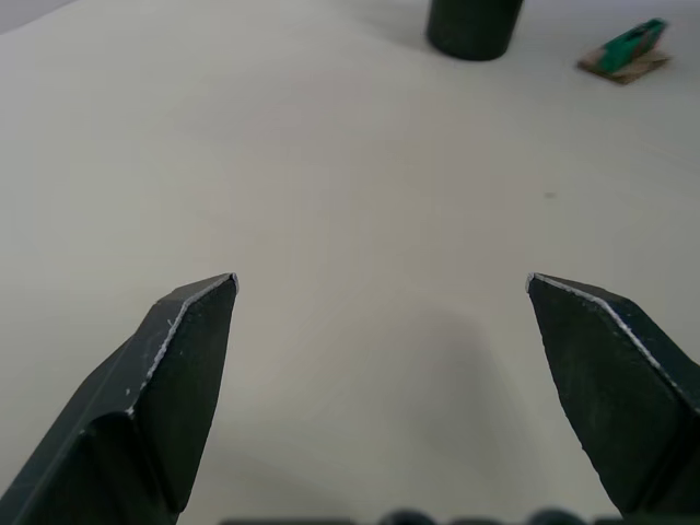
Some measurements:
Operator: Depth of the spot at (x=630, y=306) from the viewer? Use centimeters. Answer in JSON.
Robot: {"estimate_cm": 7.2}
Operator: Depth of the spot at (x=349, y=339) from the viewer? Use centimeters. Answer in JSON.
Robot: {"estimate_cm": 11.2}
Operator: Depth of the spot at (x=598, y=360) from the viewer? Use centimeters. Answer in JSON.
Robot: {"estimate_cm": 7.2}
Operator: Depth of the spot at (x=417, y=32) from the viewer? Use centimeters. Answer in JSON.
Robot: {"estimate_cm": 23.3}
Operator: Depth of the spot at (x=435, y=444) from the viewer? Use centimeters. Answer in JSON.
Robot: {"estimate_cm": 9.1}
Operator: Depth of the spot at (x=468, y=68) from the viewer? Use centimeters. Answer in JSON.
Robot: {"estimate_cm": 20.9}
